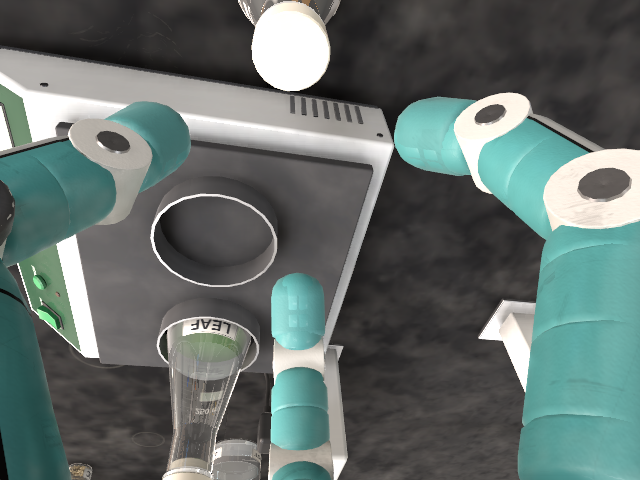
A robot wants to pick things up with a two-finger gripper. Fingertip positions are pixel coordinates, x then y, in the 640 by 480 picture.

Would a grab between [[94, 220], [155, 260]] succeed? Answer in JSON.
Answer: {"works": false, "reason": "misses"}

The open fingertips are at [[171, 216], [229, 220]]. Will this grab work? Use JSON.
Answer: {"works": false, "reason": "misses"}

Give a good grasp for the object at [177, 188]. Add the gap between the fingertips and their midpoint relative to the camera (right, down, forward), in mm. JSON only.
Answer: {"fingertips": [[257, 236], [289, 241]], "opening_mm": 26, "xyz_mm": [-37, -1, 372]}

